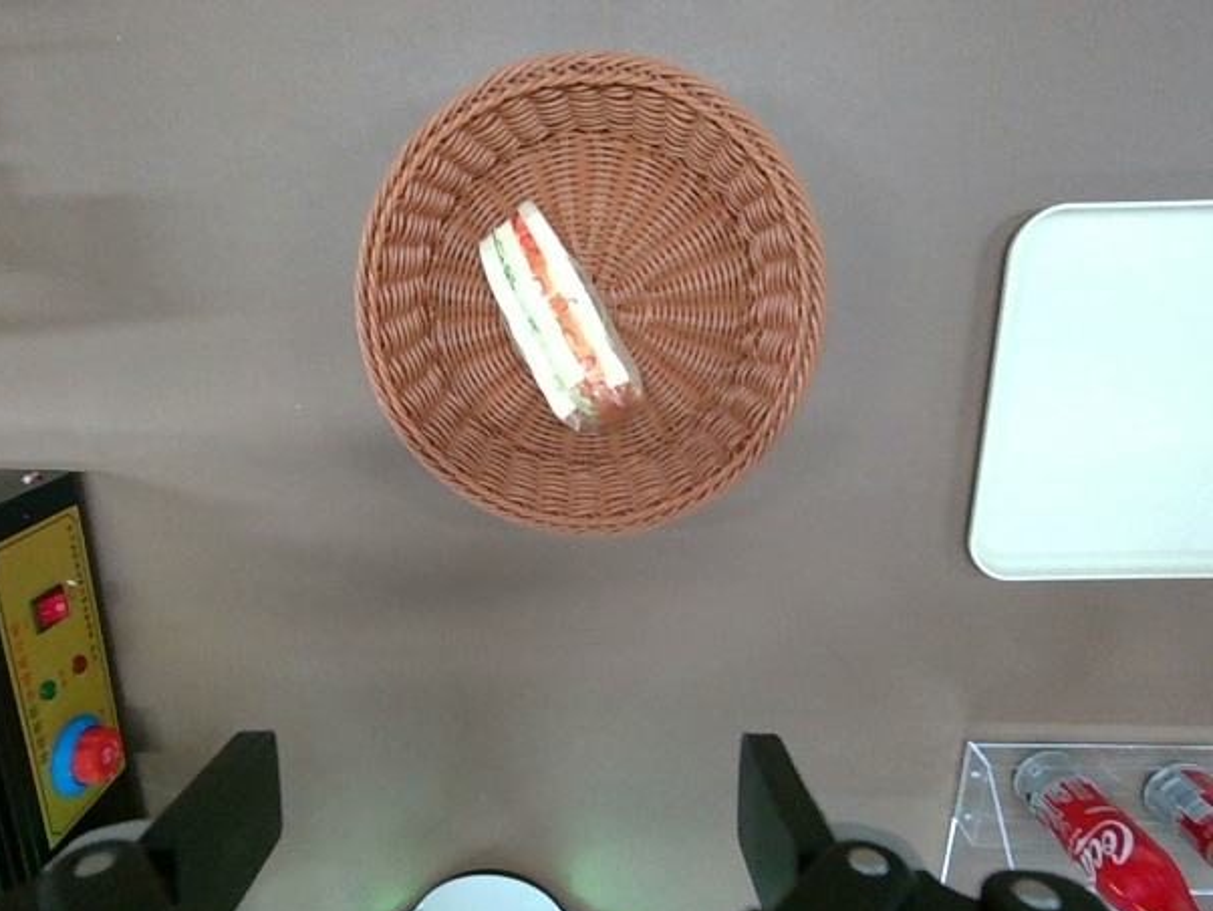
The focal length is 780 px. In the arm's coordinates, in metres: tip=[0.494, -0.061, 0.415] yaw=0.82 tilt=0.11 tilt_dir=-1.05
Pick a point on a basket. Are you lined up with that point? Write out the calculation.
Basket: at (669, 192)
Going straight down, the gripper lands at: (572, 410)
Error right in the picture ~ 0.065 m
Error up in the picture ~ 0.146 m
Picture right, in the arm's axes = (cos(yaw), sin(yaw)) = (cos(0.82), sin(0.82)) = (0.682, 0.731)
Picture up, in the arm's axes = (-sin(yaw), cos(yaw)) = (-0.731, 0.682)
Move = error right * picture right + error up * picture up = 0.065 * (0.682, 0.731) + 0.146 * (-0.731, 0.682) = (-0.062, 0.147) m
New position = tip + move = (0.494, -0.061) + (-0.062, 0.147) = (0.432, 0.086) m
Distance to move = sqrt((-0.062)**2 + 0.147**2) = 0.160 m
Lined up (within 0.02 m)? 0.160 >= 0.02, so no
